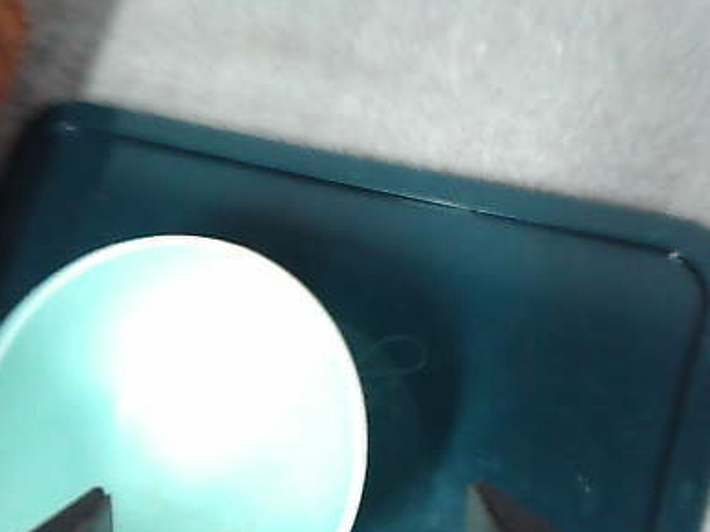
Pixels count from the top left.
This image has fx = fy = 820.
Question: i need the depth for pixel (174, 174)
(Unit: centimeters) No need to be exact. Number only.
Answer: 31

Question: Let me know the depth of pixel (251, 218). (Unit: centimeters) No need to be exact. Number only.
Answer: 30

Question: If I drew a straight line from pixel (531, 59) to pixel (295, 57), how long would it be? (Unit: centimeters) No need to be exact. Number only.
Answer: 8

